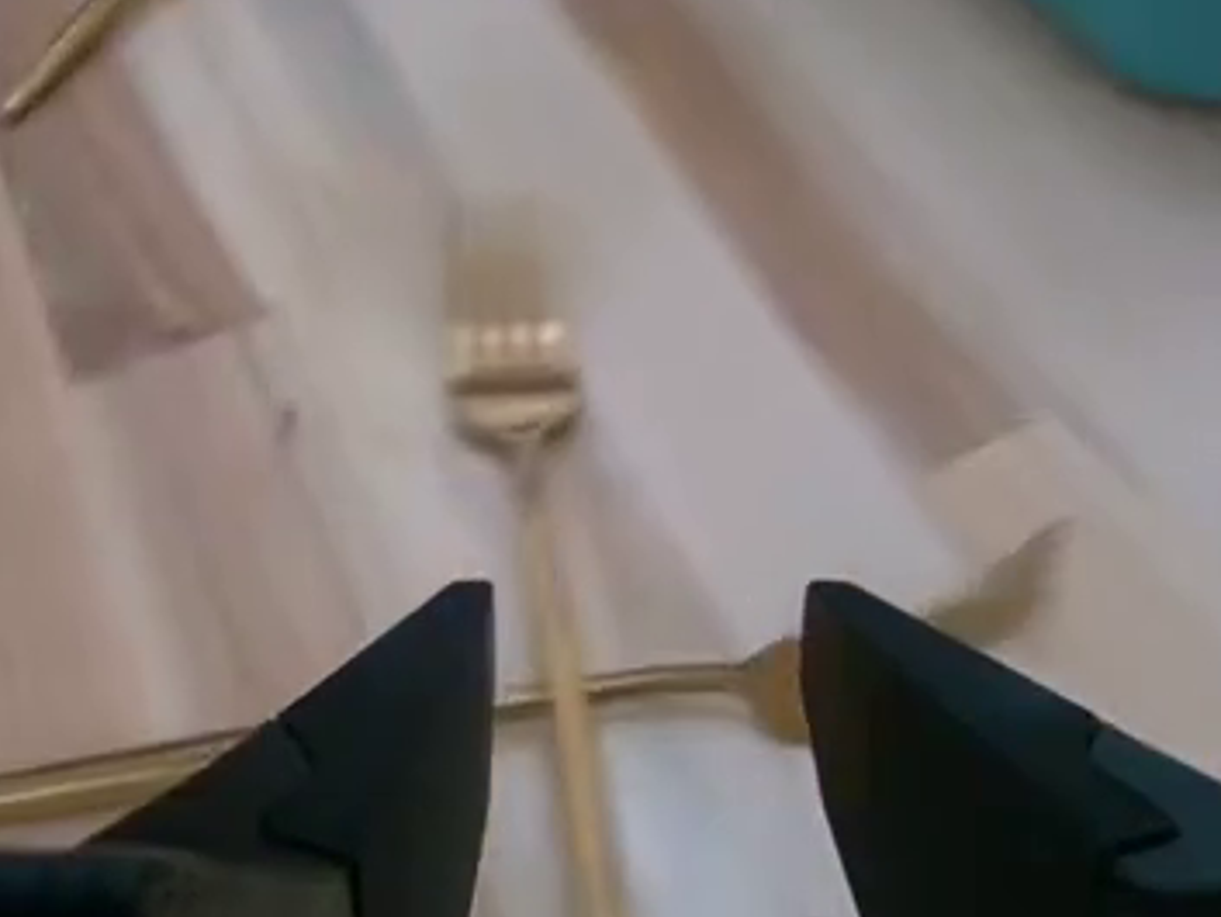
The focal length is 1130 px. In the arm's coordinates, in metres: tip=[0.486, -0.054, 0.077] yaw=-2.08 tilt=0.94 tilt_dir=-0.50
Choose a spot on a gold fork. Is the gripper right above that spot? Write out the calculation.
Gold fork: pixel (530, 486)
Going straight down, the gripper lands at: (621, 829)
Error right in the image ~ -0.015 m
Error up in the image ~ 0.059 m
Image right, in the arm's axes = (cos(yaw), sin(yaw)) = (cos(-2.08), sin(-2.08)) = (-0.487, -0.873)
Image up, in the arm's axes = (-sin(yaw), cos(yaw)) = (0.873, -0.487)
Move = error right * image right + error up * image up = -0.015 * (-0.487, -0.873) + 0.059 * (0.873, -0.487) = (0.059, -0.016) m
New position = tip + move = (0.486, -0.054) + (0.059, -0.016) = (0.545, -0.070) m
Distance to move = sqrt(0.059**2 + (-0.016)**2) = 0.061 m
Lined up (within 0.02 m)? 0.061 >= 0.02, so no
